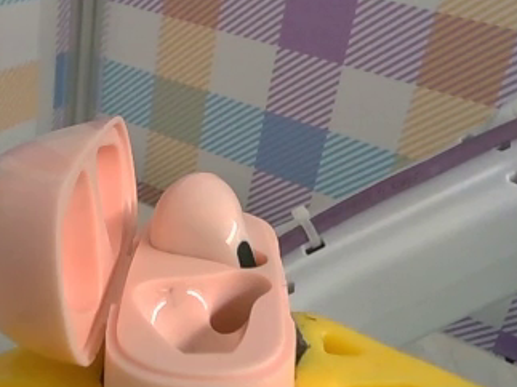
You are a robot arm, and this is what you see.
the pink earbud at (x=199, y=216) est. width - 0.014 metres
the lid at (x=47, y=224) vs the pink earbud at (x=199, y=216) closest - the lid
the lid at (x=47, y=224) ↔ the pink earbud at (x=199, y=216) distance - 0.029 metres
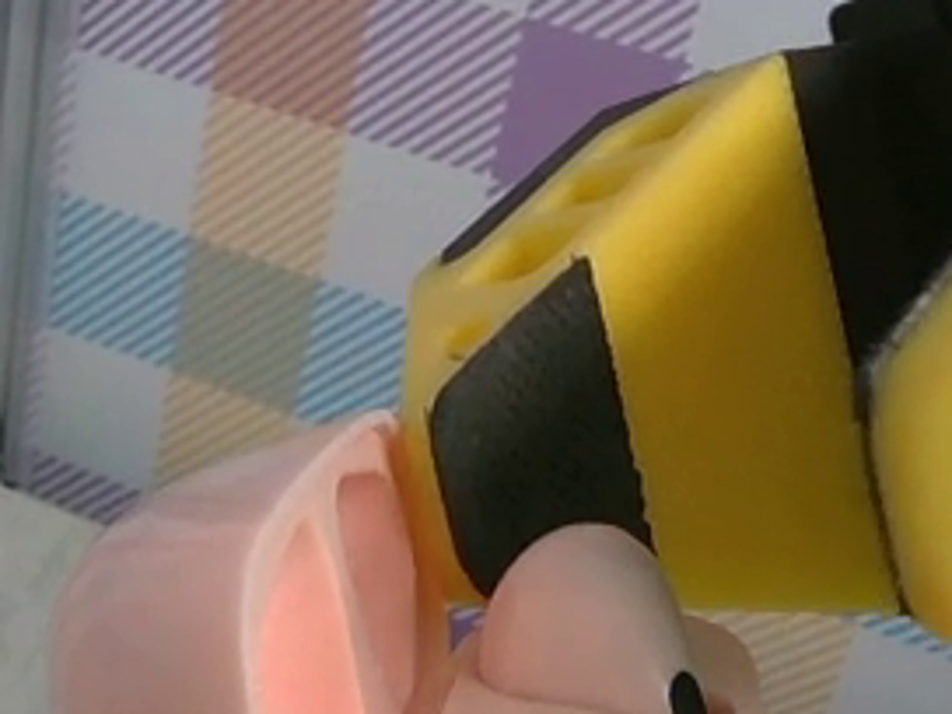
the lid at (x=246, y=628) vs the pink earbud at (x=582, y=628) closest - the lid
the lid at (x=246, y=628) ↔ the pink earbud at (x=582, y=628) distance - 0.026 metres
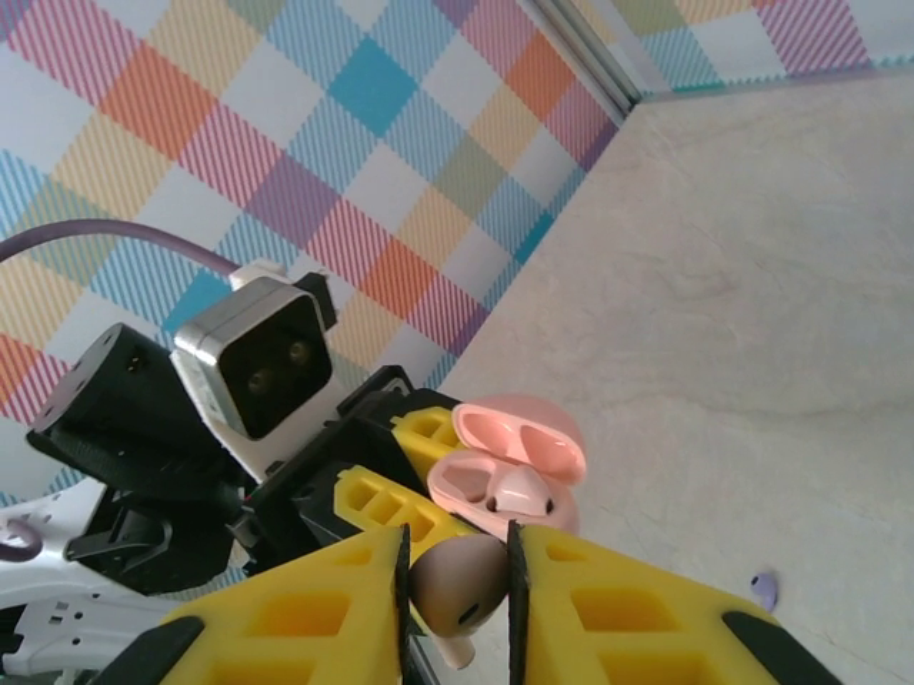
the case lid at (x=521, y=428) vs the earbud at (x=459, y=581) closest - the earbud
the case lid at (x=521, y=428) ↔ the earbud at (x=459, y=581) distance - 0.088 metres
